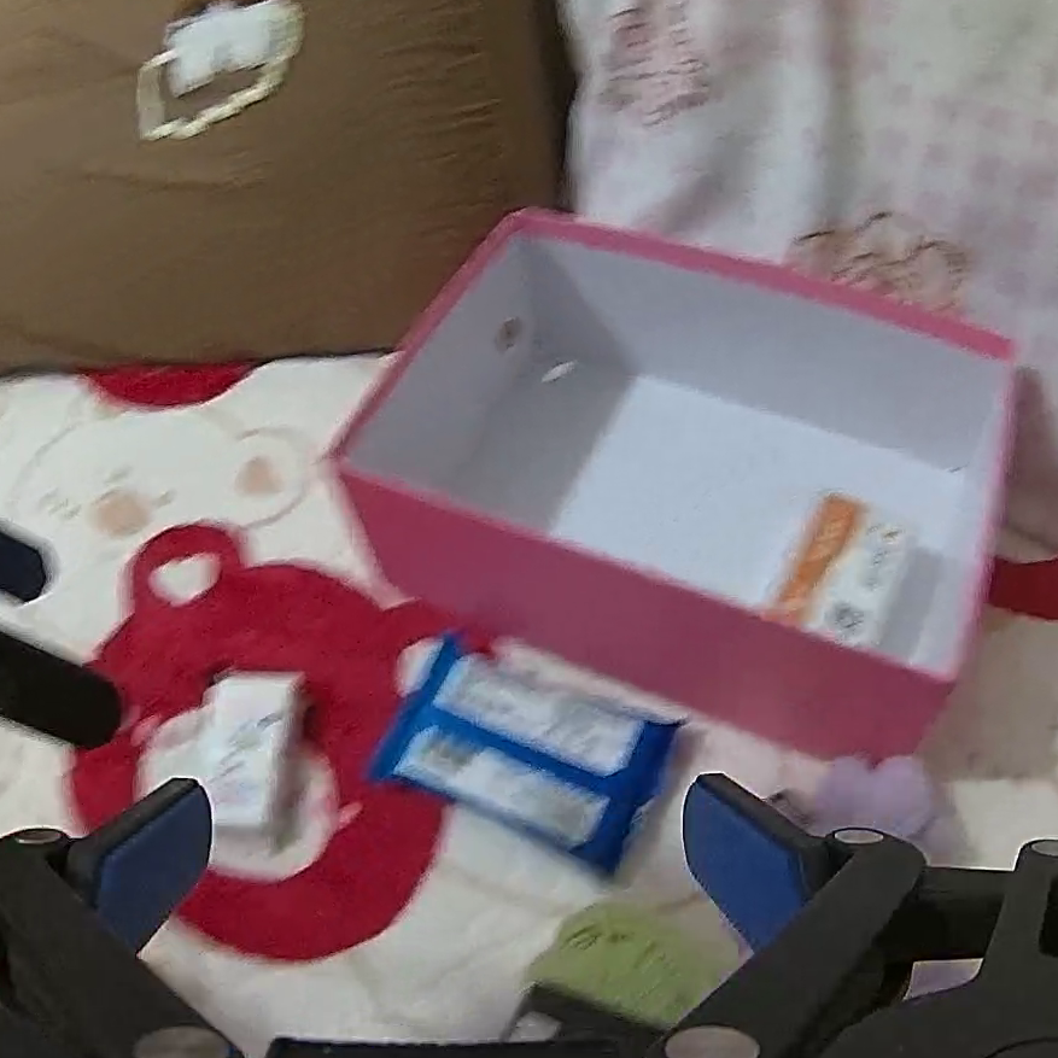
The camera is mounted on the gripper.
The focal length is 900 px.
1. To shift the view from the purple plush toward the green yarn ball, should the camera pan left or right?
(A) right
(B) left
(B)
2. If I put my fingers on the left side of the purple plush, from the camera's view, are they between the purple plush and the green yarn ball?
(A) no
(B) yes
(B)
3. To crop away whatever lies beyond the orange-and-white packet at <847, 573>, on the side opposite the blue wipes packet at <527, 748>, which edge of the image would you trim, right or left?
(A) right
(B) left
(A)
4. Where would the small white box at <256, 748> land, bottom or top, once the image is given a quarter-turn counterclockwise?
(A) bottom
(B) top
(A)
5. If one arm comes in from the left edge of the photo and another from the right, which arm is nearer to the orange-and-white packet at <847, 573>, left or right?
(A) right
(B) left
(A)
